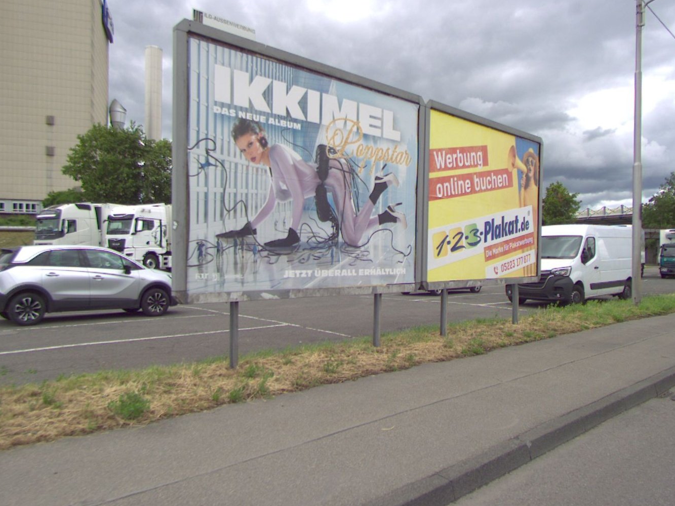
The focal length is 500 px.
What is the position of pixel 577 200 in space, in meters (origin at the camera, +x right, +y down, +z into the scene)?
(36.10, -7.58, 76.91)

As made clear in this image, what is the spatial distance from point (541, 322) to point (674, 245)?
122 feet

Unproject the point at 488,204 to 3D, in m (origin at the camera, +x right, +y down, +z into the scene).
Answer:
(2.61, -0.81, 8.76)

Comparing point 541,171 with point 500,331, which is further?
point 541,171

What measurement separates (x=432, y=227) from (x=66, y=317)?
28.0 feet

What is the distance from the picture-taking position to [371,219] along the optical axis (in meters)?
6.81

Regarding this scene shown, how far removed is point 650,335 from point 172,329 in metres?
8.54

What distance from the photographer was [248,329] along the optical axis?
30.9 feet

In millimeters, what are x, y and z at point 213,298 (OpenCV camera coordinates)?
(-1289, 454, 5174)

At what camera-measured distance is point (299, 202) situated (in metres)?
5.99

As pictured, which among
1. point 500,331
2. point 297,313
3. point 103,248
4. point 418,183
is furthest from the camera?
point 297,313

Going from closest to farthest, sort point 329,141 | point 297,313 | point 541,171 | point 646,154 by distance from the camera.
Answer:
point 329,141 < point 541,171 < point 297,313 < point 646,154

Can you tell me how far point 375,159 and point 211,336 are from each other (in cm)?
408

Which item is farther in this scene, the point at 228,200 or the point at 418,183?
the point at 418,183

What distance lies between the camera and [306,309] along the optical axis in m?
13.1

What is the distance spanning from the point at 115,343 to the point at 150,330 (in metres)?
1.38

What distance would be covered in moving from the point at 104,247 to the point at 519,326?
8.69 metres

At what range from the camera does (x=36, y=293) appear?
10.0 meters

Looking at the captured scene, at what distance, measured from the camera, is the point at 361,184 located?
669 cm

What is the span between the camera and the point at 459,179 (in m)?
8.10

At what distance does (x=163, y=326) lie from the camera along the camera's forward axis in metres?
9.72

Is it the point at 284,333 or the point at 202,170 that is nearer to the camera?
the point at 202,170

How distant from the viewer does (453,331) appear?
8396 mm
